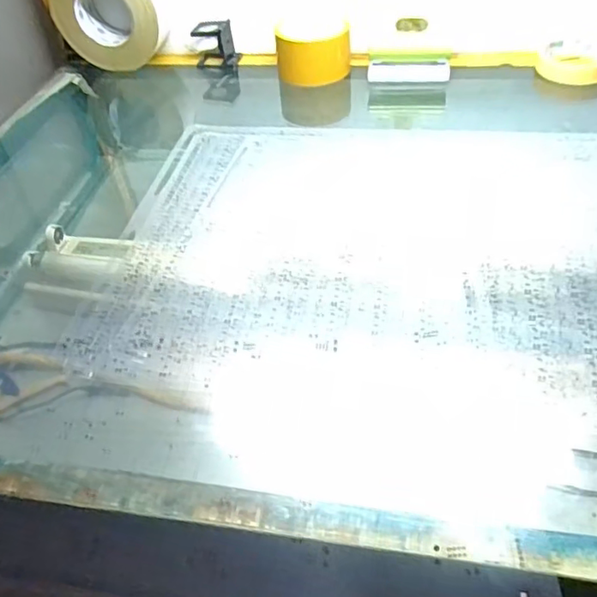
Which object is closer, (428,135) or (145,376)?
(145,376)

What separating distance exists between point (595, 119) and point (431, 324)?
0.529 metres

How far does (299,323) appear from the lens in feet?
1.362

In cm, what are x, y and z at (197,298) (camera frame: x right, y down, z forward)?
(-8.0, 0.0, 44.2)

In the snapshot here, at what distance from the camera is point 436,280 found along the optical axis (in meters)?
0.434

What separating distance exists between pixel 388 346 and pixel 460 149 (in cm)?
28.2

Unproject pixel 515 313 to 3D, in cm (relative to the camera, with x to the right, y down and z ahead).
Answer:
(15.8, 1.1, 40.6)

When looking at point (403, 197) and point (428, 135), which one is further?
point (428, 135)

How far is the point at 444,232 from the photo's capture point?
0.479 meters

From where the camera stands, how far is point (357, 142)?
0.598 m

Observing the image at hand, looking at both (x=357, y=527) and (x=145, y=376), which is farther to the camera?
(x=145, y=376)

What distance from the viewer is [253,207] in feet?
1.732

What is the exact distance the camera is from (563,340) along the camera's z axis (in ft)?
1.270

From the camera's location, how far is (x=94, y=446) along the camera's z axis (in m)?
0.353

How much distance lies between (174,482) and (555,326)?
0.280 metres

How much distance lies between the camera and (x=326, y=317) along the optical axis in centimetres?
41.7

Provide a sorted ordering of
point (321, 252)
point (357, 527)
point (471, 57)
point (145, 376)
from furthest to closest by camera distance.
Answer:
point (471, 57) > point (321, 252) > point (145, 376) > point (357, 527)

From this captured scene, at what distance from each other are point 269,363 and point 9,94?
845mm

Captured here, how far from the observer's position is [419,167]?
1.839 feet

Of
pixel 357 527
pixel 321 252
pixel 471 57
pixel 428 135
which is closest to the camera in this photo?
pixel 357 527

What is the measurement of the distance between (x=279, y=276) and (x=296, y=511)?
0.194m

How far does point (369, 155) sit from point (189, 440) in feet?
1.178

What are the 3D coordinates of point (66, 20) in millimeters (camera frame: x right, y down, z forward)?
(-302, -362, 724)
